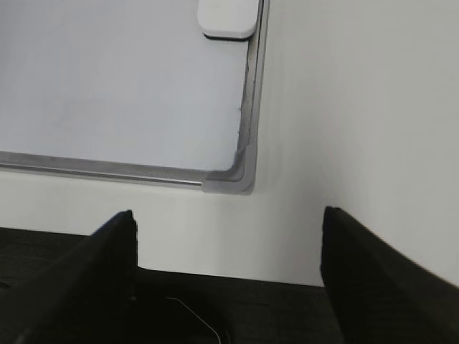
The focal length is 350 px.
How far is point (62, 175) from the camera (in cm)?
34.3
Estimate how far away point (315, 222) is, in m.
0.320
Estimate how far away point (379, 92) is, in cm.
35.4
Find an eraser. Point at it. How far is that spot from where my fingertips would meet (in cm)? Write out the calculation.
Where the fingertips would meet: pixel (227, 232), depth ≈ 12.1 cm
Eraser: pixel (227, 18), depth ≈ 38.3 cm
Ahead = object depth - fingertip depth = 38.3 - 12.1 = 26.2 cm
Right of the fingertips ≈ -0.3 cm
Down from the fingertips ≈ -17.8 cm
Distance = √(ahead² + right² + down²) = √(26.2² + (-0.3)² + (-17.8)²) = 31.7 cm
